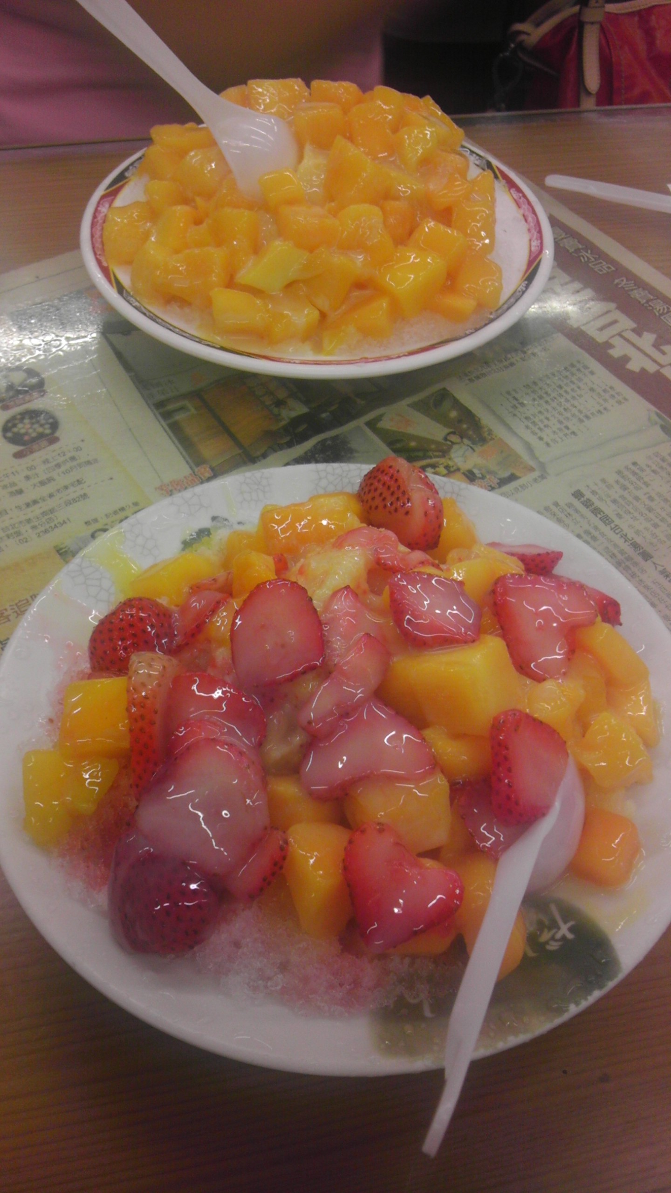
(1) Between the yellow mango chunk at pixel (455,686) and the white plate with floral rim at pixel (370,360), how much farther out is the latter? Report lengths in centimeters. Roughly is fine. Digits only.
Solution: 16
(2) Between the white plastic spoon at pixel (491,955) and the spot at pixel (161,448), how much farther out is the latter? Report lengths in centimeters. Roughly is fine. Digits only.
Solution: 23
(3) Between the sliced strawberry at pixel (207,806) and the spot at pixel (227,517), how much farther out is the latter? Report lengths in centimeters. Roughly is fine. Digits only.
Solution: 13
(4) Between the spot at pixel (442,943) and the spot at pixel (59,42), how much farther out is the latter? Report lengths in centimeters. Roughly is fine. Digits only.
Solution: 34
(5) Not the pixel distance, the real one: how far is the yellow mango chunk at pixel (455,686) from the white plastic spoon at pixel (491,955)? Report lengths in centimeters. Roughly is fine. Digits only.
Solution: 8
